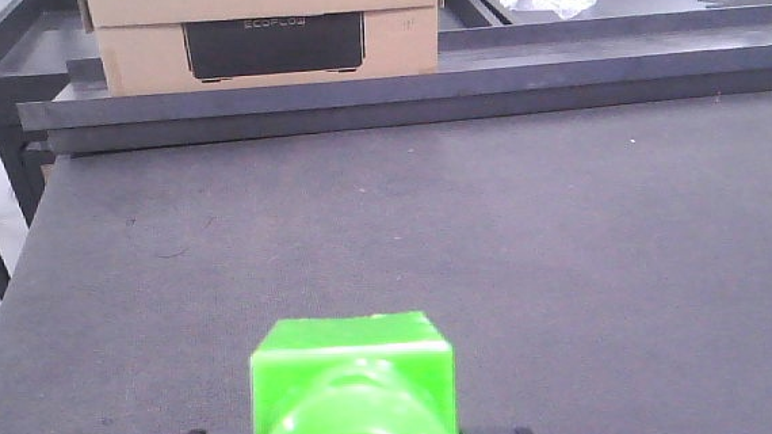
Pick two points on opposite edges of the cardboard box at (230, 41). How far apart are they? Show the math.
Actual span ≈ 47.0 cm
Edge pixels: (98, 41), (436, 41)
Span in pixels = 436 - 98 = 338 px
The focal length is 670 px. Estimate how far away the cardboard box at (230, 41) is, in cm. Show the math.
Distance = focal length * actual span / span in pixels = 670 * 47.0 / 338 = 93.2 cm
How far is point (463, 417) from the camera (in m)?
0.568
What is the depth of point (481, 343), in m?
0.641
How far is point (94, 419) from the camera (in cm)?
58.0
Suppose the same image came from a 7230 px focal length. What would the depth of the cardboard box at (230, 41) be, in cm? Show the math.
Distance = focal length * actual span / span in pixels = 7230 * 47.0 / 338 = 1005.4 cm
